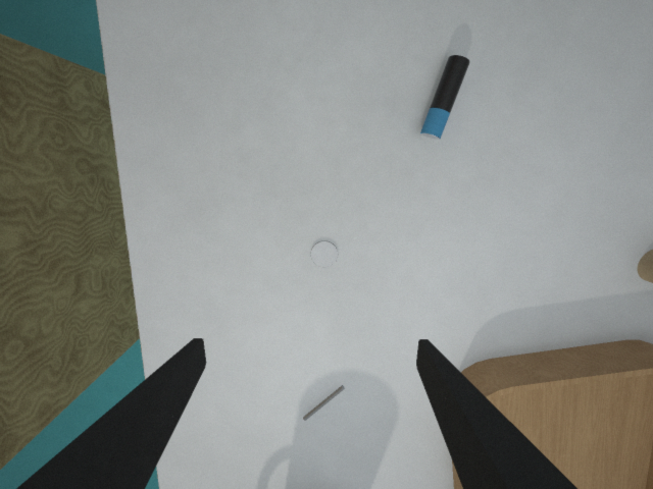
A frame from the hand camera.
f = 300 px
Could you estimate how far the battery seen at (x=445, y=96) is from the camera? Roughly is fine. Write numbers in words.
Answer:
Eight inches.
Give me the direct distance from the battery seen at (x=445, y=96) to pixel (x=388, y=255). Roughly is fine. Write numbers in words.
Answer:
Five inches.
Depth comparison between the tray seen at (x=582, y=416) and pixel (x=520, y=70): which is farther?
Answer:
The tray seen at (x=582, y=416).
Less than 20 inches between the lens and pixel (x=388, y=255)?
Answer:
Yes.
What distance is there between pixel (x=387, y=107) and the tray seen at (x=582, y=416)? Roughly is fine. Write numbers in words.
Answer:
Thirteen inches.
Say the depth of pixel (x=461, y=49). Roughly is fine. Write numbers in words.
Answer:
Eight inches.
Where along the depth axis is pixel (x=12, y=66), counting from the camera? Roughly is fine. Write numbers in words.
Answer:
Nineteen inches.
Which is closer: pixel (x=387, y=107), pixel (x=370, y=487)?
Answer:
Pixel (x=387, y=107).
